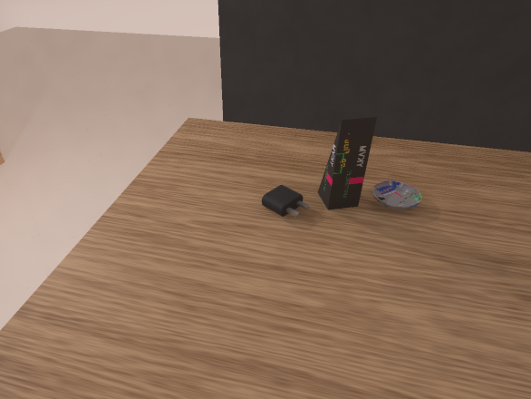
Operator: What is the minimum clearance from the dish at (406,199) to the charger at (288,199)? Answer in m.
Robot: 0.09
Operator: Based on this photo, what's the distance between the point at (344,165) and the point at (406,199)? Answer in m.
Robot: 0.12
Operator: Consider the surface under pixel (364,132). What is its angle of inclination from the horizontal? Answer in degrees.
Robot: 90
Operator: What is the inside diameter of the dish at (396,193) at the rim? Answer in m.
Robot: 0.06
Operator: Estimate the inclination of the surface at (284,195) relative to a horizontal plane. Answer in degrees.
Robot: 0
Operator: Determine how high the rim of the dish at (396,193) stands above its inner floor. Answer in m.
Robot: 0.01
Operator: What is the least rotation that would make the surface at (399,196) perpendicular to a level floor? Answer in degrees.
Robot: 89
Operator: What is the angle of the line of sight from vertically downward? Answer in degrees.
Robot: 55
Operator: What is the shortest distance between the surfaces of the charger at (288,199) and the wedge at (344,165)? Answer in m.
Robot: 0.03
